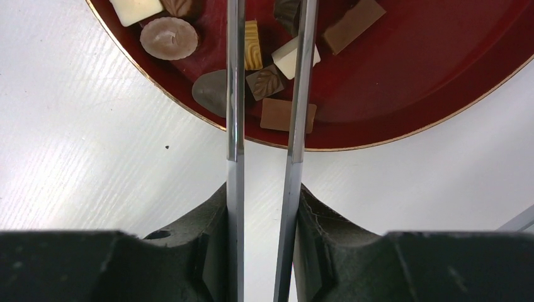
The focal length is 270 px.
Would you say the dark red plate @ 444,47 is less than 10cm from the gripper's fingertips? Return a boolean. -> False
How far does the cream-white chocolate @ 136,15 sit to either side of the jaws? Measure in centimetres. Roughly is fine. -> left by 8
How far to go forward till I'm level with the cream-white chocolate @ 136,15? Measure in centimetres. Roughly is fine. Leave out the unit. -> 8
